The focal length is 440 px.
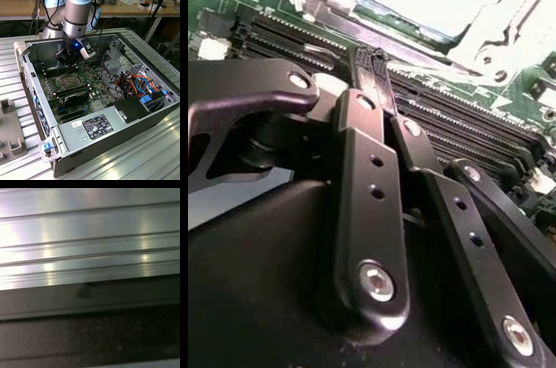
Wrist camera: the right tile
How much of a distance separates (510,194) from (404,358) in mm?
146

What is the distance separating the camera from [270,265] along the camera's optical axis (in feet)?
0.233

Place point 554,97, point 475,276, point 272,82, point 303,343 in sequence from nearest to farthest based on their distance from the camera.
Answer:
point 303,343
point 475,276
point 272,82
point 554,97

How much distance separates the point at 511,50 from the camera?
169 mm

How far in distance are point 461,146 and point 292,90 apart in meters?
0.105

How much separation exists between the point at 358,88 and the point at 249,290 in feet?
0.289

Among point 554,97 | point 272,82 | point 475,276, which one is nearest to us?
point 475,276

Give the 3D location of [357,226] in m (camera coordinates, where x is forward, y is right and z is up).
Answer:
(0.079, -0.003, -0.008)

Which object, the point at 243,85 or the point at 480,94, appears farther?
the point at 480,94

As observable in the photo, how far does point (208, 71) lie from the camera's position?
9.7 cm

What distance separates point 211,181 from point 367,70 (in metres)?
0.071

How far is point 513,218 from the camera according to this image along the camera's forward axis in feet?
0.407

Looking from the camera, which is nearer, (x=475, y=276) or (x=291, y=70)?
(x=475, y=276)

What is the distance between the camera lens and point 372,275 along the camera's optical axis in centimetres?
7.2

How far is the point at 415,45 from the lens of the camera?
16.2 cm

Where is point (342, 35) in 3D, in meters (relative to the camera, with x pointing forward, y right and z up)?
(0.159, -0.011, 0.055)

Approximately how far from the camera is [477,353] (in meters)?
0.076

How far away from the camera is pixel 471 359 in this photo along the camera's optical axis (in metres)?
0.077

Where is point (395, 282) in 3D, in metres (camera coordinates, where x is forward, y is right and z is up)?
(0.073, 0.004, -0.016)

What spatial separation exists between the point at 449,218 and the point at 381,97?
0.190 feet

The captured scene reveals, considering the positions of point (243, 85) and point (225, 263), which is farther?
point (243, 85)

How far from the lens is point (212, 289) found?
62 mm

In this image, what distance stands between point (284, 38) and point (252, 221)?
3.97 inches
